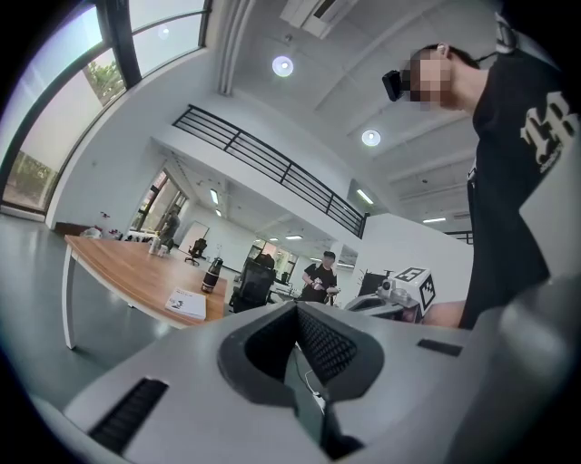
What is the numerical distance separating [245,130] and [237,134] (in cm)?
34.7

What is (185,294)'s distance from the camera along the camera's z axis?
2.021ft

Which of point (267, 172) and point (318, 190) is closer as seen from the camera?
point (267, 172)

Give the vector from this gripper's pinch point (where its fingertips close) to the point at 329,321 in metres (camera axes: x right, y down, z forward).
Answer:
(0.014, 0.000, -0.037)

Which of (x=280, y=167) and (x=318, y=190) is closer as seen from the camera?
(x=280, y=167)

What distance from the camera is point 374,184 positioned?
4.70m

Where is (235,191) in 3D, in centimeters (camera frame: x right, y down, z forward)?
(-174.4, -125.2, 386.1)

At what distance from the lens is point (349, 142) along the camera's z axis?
420.6 cm

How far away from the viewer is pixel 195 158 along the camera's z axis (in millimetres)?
2292

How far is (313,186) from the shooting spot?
11.922 feet

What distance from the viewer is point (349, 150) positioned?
4193 mm

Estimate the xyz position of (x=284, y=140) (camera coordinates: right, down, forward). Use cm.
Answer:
(-25.3, -263.4, 347.3)

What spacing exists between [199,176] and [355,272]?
5764 millimetres

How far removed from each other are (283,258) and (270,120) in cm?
573.7

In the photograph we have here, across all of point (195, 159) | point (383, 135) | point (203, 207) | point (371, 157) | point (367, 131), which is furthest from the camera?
point (203, 207)

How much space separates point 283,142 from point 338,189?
2.20m

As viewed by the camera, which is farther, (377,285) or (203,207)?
(203,207)

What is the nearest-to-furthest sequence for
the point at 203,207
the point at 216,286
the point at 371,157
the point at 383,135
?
the point at 216,286
the point at 383,135
the point at 371,157
the point at 203,207

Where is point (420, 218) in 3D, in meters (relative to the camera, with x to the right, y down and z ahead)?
(6.511, -0.730, 5.518)

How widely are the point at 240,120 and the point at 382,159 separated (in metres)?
5.04

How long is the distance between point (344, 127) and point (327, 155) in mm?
1225

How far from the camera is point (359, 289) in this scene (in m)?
3.24

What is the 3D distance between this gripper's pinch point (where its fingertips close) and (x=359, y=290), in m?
3.55

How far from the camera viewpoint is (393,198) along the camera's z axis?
17.213 ft

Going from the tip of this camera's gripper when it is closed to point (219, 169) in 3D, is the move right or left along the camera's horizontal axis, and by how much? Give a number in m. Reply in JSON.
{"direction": "left", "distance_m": 1.549}

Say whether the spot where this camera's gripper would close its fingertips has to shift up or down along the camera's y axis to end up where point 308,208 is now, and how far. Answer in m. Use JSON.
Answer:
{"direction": "up", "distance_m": 0.656}

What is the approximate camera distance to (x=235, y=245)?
689.6cm
